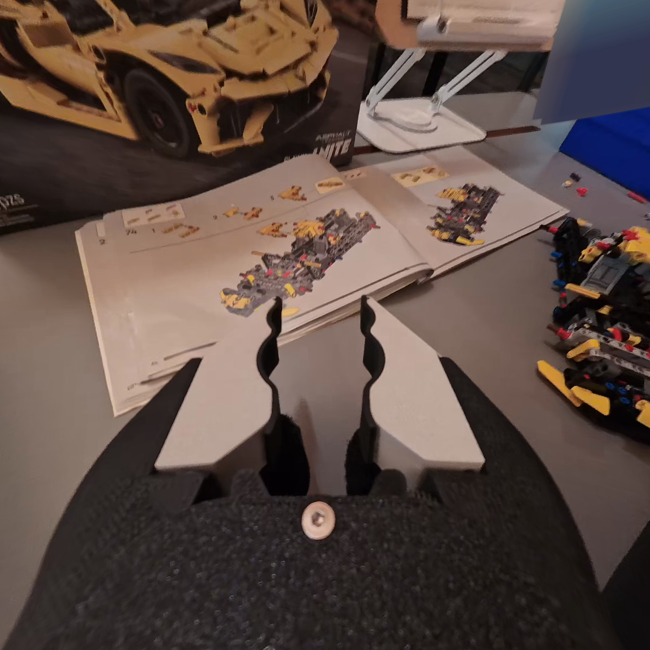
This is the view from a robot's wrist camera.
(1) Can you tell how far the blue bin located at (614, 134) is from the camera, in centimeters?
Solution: 41.9 cm
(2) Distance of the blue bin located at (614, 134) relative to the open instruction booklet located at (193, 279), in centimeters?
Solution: 62.3 cm
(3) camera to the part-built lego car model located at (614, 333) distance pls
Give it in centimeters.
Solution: 22.3 cm
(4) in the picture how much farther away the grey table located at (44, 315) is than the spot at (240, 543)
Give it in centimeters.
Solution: 16.0 cm
